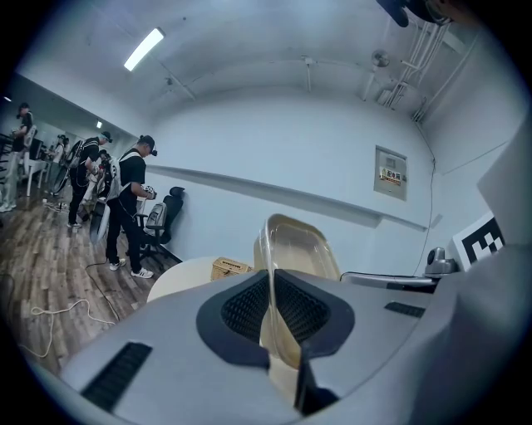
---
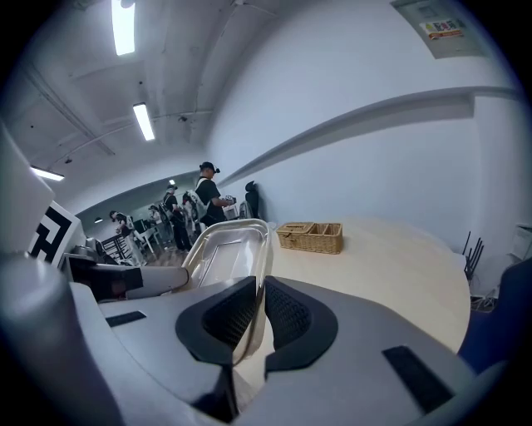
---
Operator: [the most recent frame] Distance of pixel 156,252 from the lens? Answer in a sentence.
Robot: The camera sees pixel 156,252 at a depth of 2.9 m.
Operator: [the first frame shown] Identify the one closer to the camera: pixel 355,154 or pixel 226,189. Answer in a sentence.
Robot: Of pixel 355,154 and pixel 226,189, the shallower in depth is pixel 355,154.
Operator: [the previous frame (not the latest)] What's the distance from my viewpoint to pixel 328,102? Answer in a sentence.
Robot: The estimated depth of pixel 328,102 from the camera is 1.2 m.
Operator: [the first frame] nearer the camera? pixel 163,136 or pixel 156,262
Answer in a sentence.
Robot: Pixel 163,136 and pixel 156,262 differ in depth, and the closer of them is pixel 156,262.
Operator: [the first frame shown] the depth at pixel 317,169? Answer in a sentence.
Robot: The photo places pixel 317,169 at a depth of 1.2 m.
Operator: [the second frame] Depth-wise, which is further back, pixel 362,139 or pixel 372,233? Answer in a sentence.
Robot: Out of pixel 362,139 and pixel 372,233, the one further from the camera is pixel 362,139.
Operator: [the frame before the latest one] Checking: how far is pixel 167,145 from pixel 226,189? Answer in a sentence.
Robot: The actual distance between pixel 167,145 and pixel 226,189 is close to 1.6 m.
